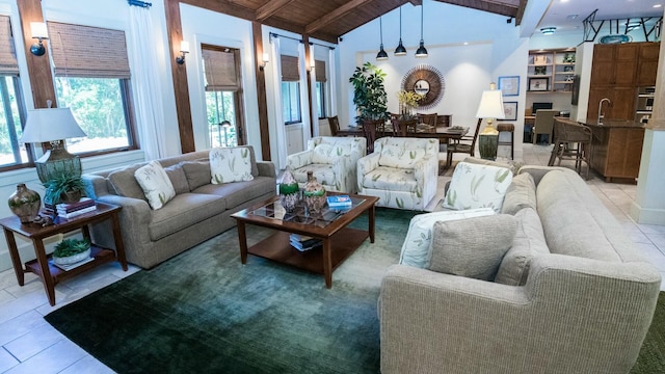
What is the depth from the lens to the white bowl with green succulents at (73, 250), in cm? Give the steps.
Opposite edges: (52, 253), (90, 253)
True size across the view ≈ 30.5 cm
Size in the image = 90 - 52 = 38 px
Focal length ≈ 380 px
Depth = focal length × true size / size in the image = 380 × 30.5 / 38 = 305.0 cm
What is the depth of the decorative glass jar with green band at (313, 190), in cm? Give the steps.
Opposite edges: (312, 171), (312, 213)
True size across the view ≈ 35.4 cm
Size in the image = 213 - 171 = 42 px
Depth = focal length × true size / size in the image = 380 × 35.4 / 42 = 320.3 cm
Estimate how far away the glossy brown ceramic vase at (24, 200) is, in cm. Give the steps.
Opposite edges: (10, 196), (38, 215)
True size across the view ≈ 26.0 cm
Size in the image = √((38 - 10)² + (215 - 196)²) = 34 px
Depth = focal length × true size / size in the image = 380 × 26.0 / 34 = 290.6 cm
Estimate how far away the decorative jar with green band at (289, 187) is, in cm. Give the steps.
Opposite edges: (286, 167), (289, 212)
True size across the view ≈ 37.9 cm
Size in the image = √((289 - 286)² + (212 - 167)²) = 45 px
Depth = focal length × true size / size in the image = 380 × 37.9 / 45 = 320.0 cm
